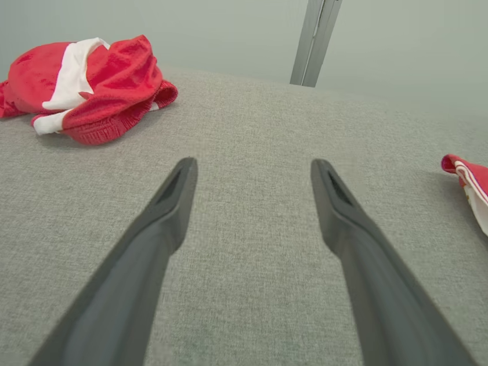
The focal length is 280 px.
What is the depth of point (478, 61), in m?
0.710
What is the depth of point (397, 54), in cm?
71.4
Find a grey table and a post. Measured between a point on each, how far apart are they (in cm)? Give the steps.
Grey table: pixel (251, 122), depth ≈ 32.9 cm
Post: pixel (318, 17), depth ≈ 68.0 cm
Offset in the image plane ≈ 33.4 cm
Depth offset = 68.0 - 32.9 = 35.1 cm
Total distance = sqrt(offset in the image plane^2 + depth offset^2) = sqrt(33.4^2 + 35.1^2) = 48.5 cm
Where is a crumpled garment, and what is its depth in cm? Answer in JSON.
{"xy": [106, 80], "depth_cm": 26.7}
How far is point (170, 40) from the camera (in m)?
0.730
